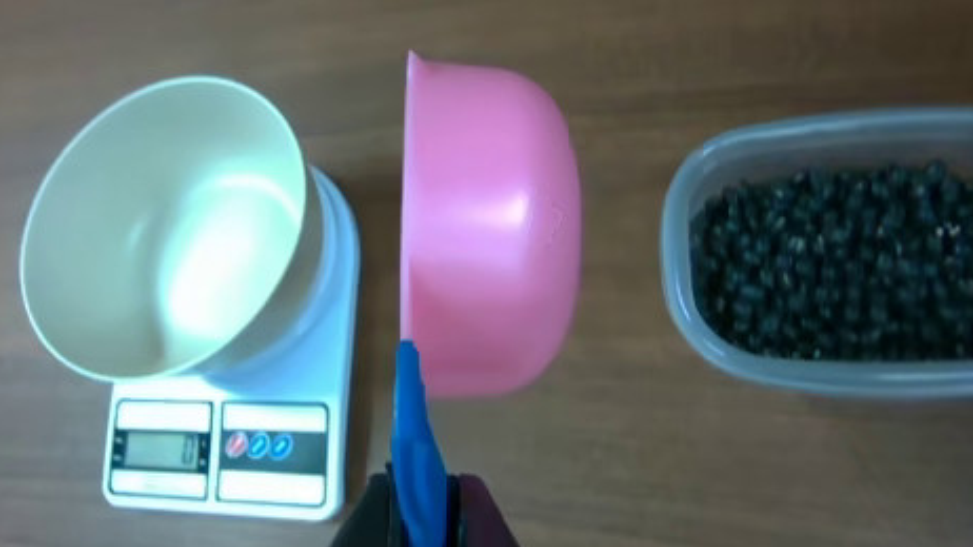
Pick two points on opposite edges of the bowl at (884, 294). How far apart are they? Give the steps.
Actual size ≈ 12.2 cm
Endpoints: (884, 110), (884, 396)
Size in pixels = 396 − 110 = 286 px
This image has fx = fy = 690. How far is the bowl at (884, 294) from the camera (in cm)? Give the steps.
Depth = focal length × actual size / size in pixels = 690 × 12.2 / 286 = 29.4 cm
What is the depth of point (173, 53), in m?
0.53
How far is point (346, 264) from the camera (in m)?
0.40
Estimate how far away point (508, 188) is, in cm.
11.2
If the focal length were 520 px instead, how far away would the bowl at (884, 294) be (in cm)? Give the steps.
Depth = focal length × actual size / size in pixels = 520 × 12.2 / 286 = 22.2 cm
